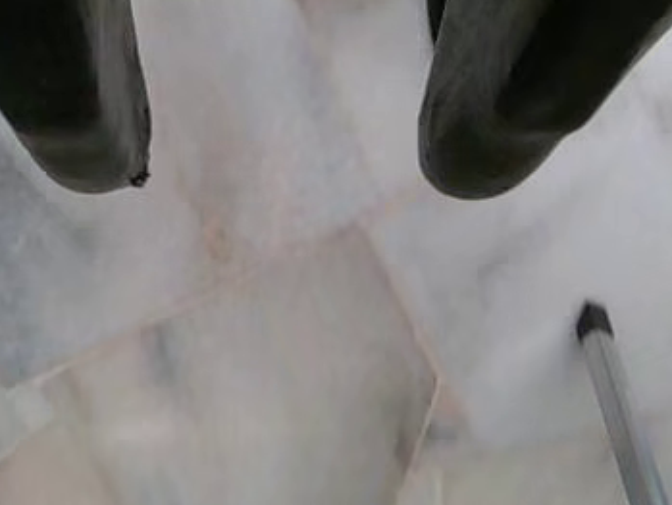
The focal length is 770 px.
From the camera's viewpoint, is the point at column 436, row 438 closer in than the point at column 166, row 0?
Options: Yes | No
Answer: No
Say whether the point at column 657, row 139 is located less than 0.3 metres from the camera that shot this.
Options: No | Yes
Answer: No
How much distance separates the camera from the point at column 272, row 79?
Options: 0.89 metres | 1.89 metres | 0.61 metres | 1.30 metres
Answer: 0.61 metres
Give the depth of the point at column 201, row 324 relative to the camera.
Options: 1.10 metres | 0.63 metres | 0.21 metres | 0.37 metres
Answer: 0.63 metres
